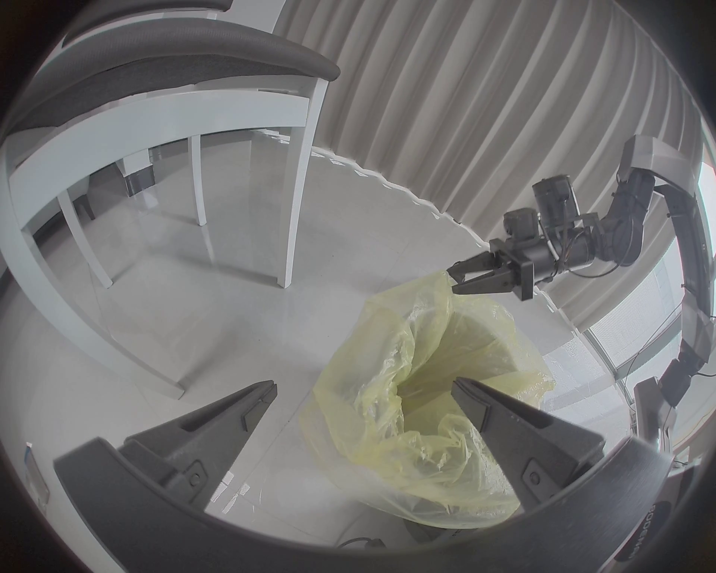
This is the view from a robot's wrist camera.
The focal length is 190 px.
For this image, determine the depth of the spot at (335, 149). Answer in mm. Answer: 1275
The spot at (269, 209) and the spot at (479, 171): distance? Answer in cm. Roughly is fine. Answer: 121
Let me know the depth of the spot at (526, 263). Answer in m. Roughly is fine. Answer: 0.17
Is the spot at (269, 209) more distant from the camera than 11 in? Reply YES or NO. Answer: YES
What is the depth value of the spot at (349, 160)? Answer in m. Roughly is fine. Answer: 1.32
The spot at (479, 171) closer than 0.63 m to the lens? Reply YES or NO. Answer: NO
